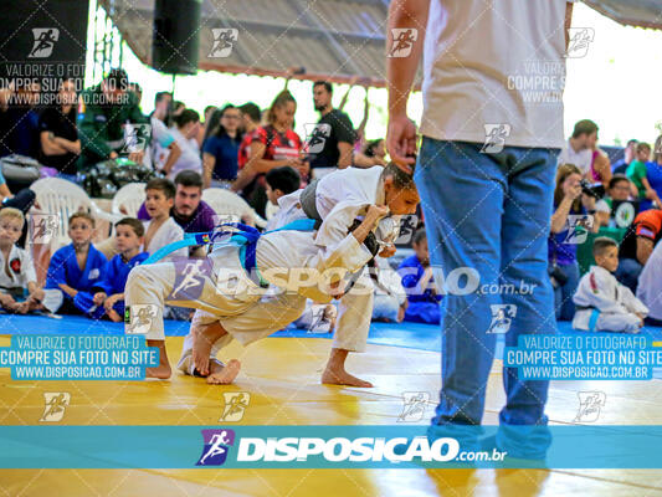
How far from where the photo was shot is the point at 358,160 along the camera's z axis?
793 centimetres

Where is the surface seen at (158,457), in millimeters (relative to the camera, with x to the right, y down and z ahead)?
(-431, 522, 2369)

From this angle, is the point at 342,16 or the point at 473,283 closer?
the point at 473,283

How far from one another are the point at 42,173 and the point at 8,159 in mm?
300

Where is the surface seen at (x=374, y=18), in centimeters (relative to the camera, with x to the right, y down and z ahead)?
(65, -345, 1420)

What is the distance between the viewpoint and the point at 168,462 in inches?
91.3

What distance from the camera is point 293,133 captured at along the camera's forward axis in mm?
8024

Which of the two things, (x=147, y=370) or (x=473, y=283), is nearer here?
(x=473, y=283)

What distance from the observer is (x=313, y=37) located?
13.6m

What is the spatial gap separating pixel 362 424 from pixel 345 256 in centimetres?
85

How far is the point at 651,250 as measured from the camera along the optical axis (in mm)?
8170

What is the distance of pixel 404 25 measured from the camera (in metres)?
2.50

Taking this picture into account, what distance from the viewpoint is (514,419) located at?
2.54 meters

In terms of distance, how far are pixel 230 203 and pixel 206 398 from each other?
3972mm

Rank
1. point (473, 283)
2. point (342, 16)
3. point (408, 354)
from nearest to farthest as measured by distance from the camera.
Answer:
point (473, 283) < point (408, 354) < point (342, 16)

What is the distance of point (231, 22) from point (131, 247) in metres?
7.23

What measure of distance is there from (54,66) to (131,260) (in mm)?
3124

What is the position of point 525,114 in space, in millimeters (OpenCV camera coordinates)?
(512, -351, 2494)

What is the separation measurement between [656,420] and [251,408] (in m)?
1.41

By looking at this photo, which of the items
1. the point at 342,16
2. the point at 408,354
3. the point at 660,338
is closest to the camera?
the point at 408,354

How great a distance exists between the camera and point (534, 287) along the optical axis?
252 centimetres

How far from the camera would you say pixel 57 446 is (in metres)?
2.45
